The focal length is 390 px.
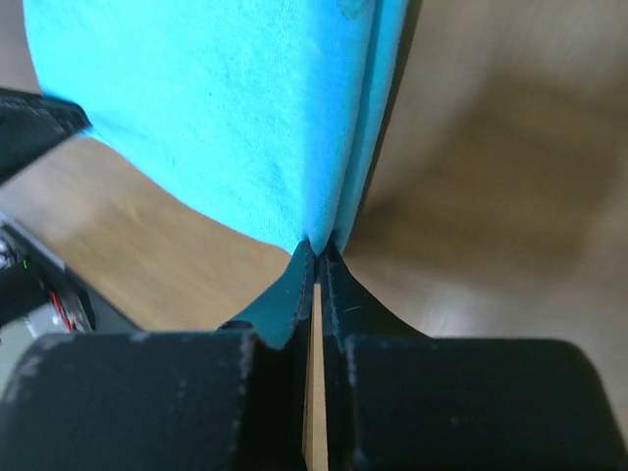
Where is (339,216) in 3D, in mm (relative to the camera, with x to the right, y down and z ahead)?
(9, -4, 140)

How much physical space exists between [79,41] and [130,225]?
11.6 centimetres

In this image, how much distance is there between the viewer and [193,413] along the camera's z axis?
0.03 meters

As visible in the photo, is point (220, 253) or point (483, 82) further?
point (220, 253)

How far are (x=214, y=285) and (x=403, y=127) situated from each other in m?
0.15

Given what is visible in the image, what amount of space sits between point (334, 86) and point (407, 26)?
27 mm

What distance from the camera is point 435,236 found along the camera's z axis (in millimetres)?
127

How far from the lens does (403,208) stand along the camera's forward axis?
5.11 inches

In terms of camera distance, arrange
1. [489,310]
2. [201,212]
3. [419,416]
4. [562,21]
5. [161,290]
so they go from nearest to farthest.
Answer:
[419,416]
[562,21]
[489,310]
[201,212]
[161,290]

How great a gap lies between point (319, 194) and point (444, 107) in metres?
0.05

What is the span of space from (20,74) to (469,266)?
1.093 ft

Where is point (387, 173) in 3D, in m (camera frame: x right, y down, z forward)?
(0.025, -0.018, 0.128)

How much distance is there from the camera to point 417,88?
0.11 m

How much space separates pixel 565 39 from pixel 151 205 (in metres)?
0.22

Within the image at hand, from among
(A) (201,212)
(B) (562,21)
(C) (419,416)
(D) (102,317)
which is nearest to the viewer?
(C) (419,416)

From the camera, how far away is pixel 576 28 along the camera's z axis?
3.39 inches

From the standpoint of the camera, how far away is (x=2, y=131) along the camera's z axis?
199 mm

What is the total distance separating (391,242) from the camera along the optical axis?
0.14 metres

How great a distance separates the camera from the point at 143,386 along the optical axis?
3.0 centimetres

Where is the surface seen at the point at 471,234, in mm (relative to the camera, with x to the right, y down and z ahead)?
(50, 3, 118)

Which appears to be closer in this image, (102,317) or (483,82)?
(483,82)

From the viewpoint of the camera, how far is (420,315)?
142mm

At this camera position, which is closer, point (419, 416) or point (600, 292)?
point (419, 416)
